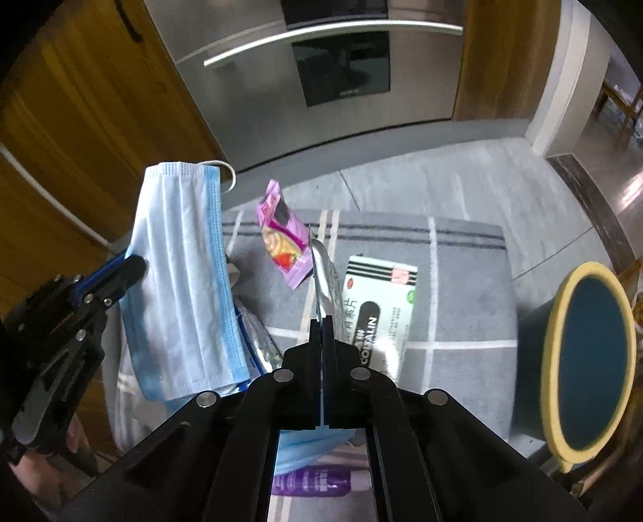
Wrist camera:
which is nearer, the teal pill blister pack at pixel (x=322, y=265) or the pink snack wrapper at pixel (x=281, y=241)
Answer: The teal pill blister pack.
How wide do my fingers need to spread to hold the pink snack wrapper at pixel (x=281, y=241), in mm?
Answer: Approx. 46mm.
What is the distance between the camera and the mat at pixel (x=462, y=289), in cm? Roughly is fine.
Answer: Approx. 23cm.
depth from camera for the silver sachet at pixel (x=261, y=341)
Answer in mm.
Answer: Approx. 224mm.
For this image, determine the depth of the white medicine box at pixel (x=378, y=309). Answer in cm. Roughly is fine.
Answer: Approx. 22cm.
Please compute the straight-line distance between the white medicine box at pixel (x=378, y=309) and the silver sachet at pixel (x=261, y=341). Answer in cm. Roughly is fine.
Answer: Approx. 11cm.
